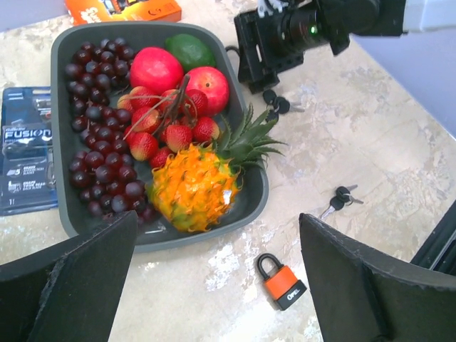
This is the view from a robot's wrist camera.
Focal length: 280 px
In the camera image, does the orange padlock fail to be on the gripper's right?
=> no
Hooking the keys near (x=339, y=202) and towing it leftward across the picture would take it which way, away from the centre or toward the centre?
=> toward the centre
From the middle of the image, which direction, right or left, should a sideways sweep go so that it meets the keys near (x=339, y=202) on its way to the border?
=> right
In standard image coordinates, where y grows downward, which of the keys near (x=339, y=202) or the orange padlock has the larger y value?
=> the orange padlock
